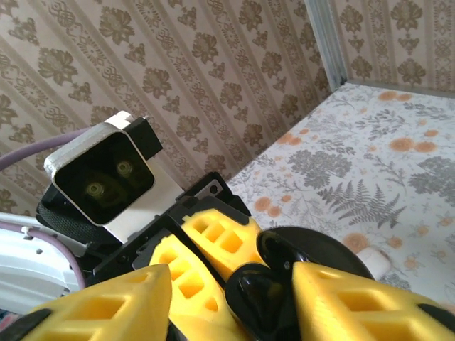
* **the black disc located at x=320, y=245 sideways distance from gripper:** 28 mm right
